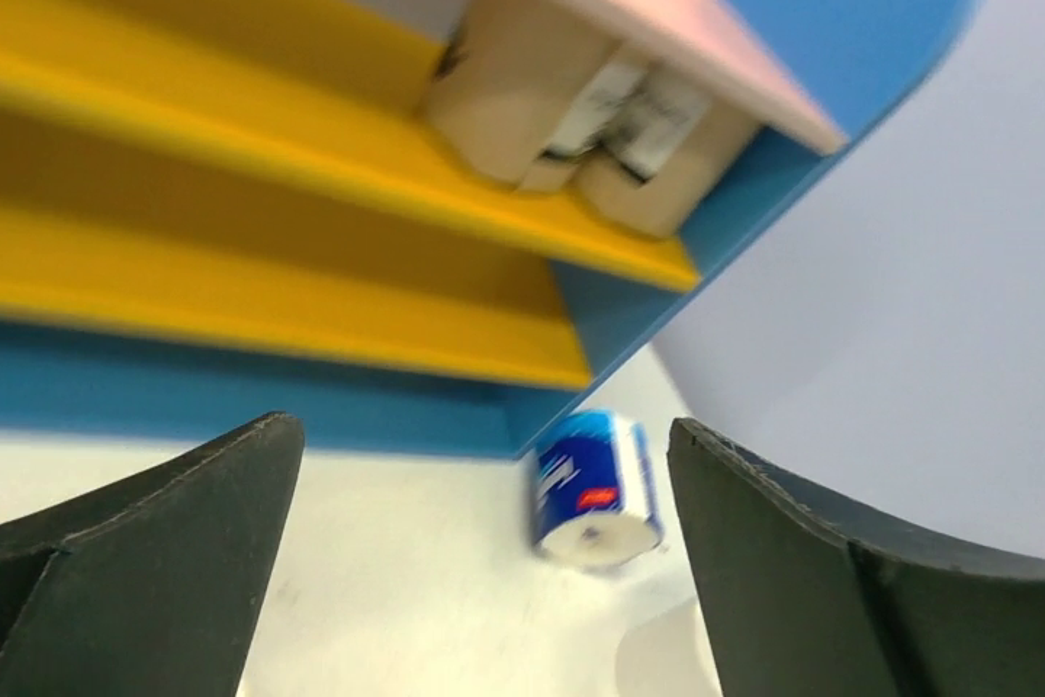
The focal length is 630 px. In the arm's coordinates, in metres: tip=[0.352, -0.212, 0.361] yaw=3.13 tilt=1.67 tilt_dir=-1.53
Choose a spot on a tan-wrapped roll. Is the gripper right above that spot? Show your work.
Tan-wrapped roll: at (539, 76)
Spot straight below the gripper: (241, 687)
Offset right in the image ≈ 0.025 m
Offset up in the image ≈ 0.255 m
Image right, in the arm's axes = (cos(yaw), sin(yaw)) = (cos(3.13), sin(3.13)) = (-1.000, 0.012)
Image up, in the arm's axes = (-sin(yaw), cos(yaw)) = (-0.012, -1.000)
Move = offset right × image right + offset up × image up = 0.025 × (-1.000, 0.012) + 0.255 × (-0.012, -1.000) = (-0.028, -0.255) m
Goal = tip + move = (0.352, -0.212) + (-0.028, -0.255) = (0.324, -0.467) m
Length of the move = √((-0.028)² + (-0.255)²) = 0.257 m
Lined up (within 0.02 m)? 0.257 ≥ 0.02, so no
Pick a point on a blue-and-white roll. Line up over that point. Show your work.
Blue-and-white roll: at (598, 523)
Spot straight below the gripper: (241, 687)
Offset right in the image ≈ 0.258 m
Offset up in the image ≈ 0.189 m
Image right, in the arm's axes = (cos(yaw), sin(yaw)) = (cos(3.13), sin(3.13)) = (-1.000, 0.012)
Image up, in the arm's axes = (-sin(yaw), cos(yaw)) = (-0.012, -1.000)
Move = offset right × image right + offset up × image up = 0.258 × (-1.000, 0.012) + 0.189 × (-0.012, -1.000) = (-0.260, -0.186) m
Goal = tip + move = (0.352, -0.212) + (-0.260, -0.186) = (0.092, -0.398) m
Length of the move = √((-0.260)² + (-0.186)²) = 0.320 m
Already lined up (within 0.02 m)? 0.320 ≥ 0.02, so no
